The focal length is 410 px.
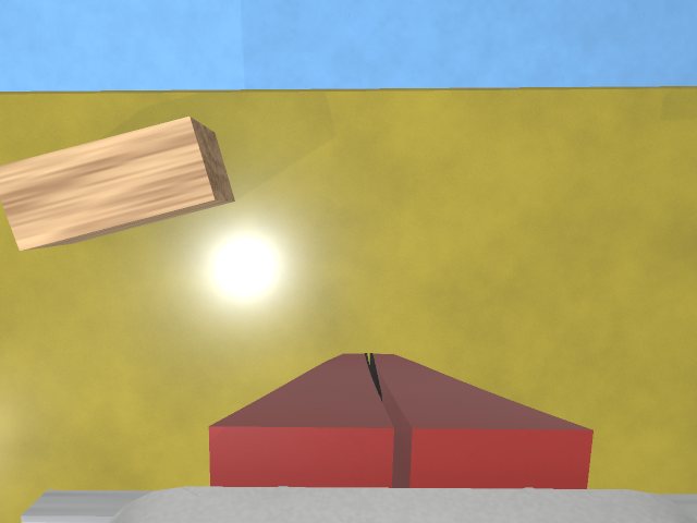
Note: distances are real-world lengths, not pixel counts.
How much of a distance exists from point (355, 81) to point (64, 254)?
2.320 ft

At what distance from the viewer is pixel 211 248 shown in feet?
0.786

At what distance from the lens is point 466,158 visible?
0.238 meters

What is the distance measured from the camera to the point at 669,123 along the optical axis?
240mm

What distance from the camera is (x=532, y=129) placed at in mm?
238

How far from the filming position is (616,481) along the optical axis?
27.0cm

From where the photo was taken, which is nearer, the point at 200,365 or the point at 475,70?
the point at 200,365

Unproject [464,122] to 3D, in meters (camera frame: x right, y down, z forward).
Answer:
(0.067, -0.081, 0.236)

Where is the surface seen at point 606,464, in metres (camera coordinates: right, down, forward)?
(0.170, 0.134, 0.268)

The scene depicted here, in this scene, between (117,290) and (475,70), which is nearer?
(117,290)

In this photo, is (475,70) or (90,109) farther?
(475,70)

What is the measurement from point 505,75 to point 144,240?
0.823 m

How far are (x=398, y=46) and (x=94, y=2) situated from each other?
593 mm

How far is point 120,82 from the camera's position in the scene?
2.630 feet

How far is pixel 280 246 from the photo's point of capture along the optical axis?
24.1cm

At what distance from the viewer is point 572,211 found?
24.5cm

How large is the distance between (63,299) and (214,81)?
691 mm
